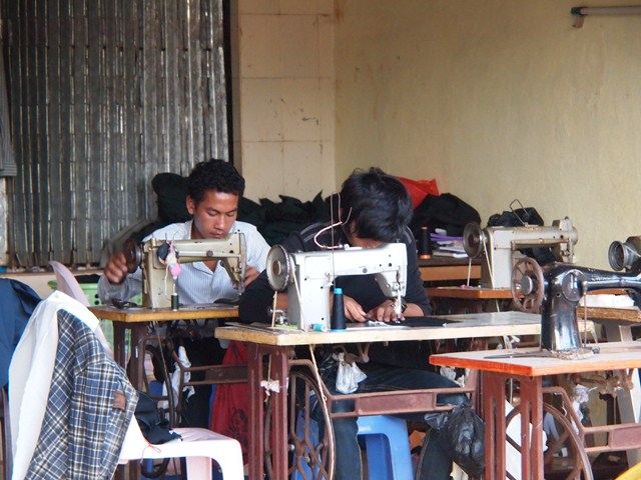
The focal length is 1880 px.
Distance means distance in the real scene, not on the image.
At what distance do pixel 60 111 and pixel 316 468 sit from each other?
236 inches

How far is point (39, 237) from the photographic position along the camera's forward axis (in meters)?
11.5

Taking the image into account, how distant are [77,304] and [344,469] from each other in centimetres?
142

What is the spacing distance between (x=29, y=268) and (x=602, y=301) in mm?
5064

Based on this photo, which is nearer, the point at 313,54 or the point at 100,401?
the point at 100,401

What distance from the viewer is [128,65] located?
11697 millimetres

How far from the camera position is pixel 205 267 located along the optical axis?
766 cm

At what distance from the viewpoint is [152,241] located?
281 inches

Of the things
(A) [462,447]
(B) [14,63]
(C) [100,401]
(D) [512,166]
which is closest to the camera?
(C) [100,401]

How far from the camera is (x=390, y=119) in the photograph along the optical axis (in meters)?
11.3

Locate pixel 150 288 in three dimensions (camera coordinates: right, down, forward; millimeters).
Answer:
(-638, 183, 7076)

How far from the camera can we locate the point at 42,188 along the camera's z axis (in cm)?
1145

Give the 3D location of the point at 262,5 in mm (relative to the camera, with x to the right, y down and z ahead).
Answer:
(-362, -1475, 11829)

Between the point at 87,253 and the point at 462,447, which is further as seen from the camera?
the point at 87,253

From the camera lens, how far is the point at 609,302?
23.5 ft

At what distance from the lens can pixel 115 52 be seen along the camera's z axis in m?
11.7

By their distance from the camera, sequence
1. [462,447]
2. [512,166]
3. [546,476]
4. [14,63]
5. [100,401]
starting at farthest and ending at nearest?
[14,63]
[512,166]
[546,476]
[462,447]
[100,401]

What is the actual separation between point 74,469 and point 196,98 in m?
7.44

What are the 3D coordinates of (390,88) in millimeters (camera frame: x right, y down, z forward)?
(417, -909, 11276)

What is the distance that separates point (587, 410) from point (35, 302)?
2.16 m

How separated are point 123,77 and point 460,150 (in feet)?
8.27

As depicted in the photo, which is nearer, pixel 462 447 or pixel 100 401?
pixel 100 401

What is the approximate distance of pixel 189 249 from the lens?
23.3ft
